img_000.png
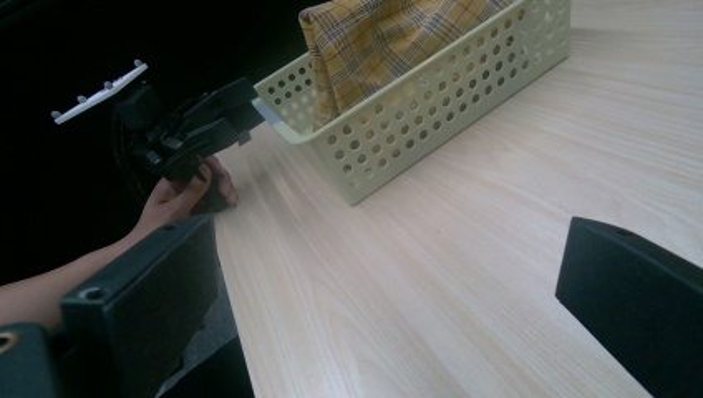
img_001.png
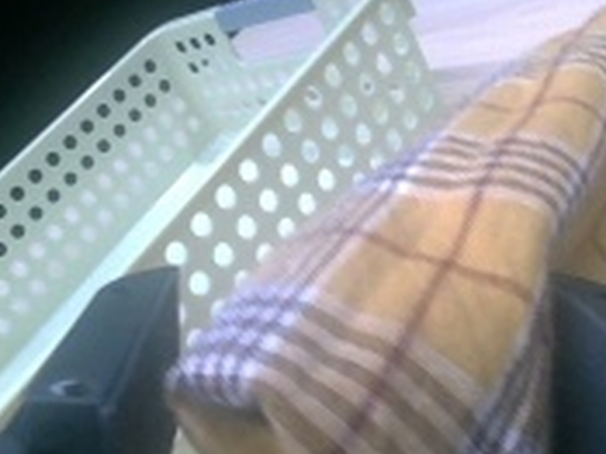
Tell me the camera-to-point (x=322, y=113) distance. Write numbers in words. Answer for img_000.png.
thirteen inches
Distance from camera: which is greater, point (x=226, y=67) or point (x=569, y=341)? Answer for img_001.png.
point (x=226, y=67)
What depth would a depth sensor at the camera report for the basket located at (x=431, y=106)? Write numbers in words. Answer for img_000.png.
twelve inches
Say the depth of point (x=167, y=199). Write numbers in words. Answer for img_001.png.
nineteen inches
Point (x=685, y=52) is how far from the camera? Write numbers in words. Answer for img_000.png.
eleven inches
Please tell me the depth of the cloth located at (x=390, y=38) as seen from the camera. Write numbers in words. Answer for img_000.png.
thirteen inches
